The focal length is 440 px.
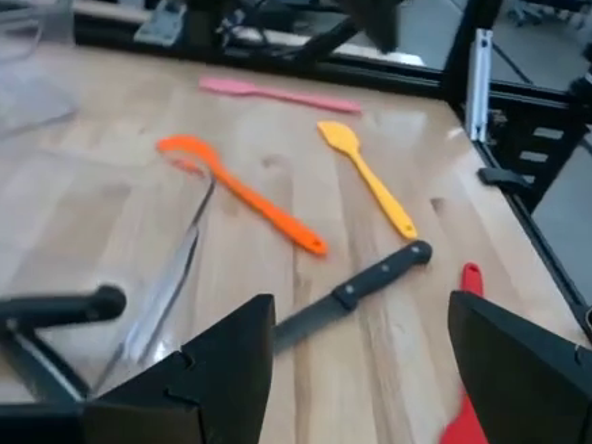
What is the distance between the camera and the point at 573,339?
31.4 cm

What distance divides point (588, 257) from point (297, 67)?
5.357ft

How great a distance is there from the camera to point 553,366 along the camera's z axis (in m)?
0.065

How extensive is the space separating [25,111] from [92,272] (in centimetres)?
23.3

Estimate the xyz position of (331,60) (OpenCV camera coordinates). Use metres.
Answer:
(0.050, -0.226, 0.616)

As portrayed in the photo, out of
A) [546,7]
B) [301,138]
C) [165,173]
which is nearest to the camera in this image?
[165,173]

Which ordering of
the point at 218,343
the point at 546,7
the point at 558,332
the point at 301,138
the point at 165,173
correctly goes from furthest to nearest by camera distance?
the point at 546,7
the point at 301,138
the point at 165,173
the point at 558,332
the point at 218,343

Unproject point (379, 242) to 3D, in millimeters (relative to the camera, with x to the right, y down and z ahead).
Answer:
(71, 18, 368)

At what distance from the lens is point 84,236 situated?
32.7 cm

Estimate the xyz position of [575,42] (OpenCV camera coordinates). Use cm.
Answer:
(261.8, -168.5, 398.9)

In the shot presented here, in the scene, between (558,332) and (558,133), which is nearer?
(558,332)

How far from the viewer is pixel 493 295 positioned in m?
0.338

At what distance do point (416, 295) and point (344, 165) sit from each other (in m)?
0.174

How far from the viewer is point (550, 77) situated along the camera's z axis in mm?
3176

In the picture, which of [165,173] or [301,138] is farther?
[301,138]

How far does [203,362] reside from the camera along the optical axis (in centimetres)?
7.1

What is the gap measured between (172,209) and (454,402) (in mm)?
253

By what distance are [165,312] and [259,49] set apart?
0.429 m

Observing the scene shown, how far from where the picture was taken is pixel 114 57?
1.841 ft

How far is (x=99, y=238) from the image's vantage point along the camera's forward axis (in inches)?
12.88

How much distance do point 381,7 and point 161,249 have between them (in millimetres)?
220

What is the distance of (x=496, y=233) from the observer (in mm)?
402

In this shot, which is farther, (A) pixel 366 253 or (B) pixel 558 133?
(B) pixel 558 133
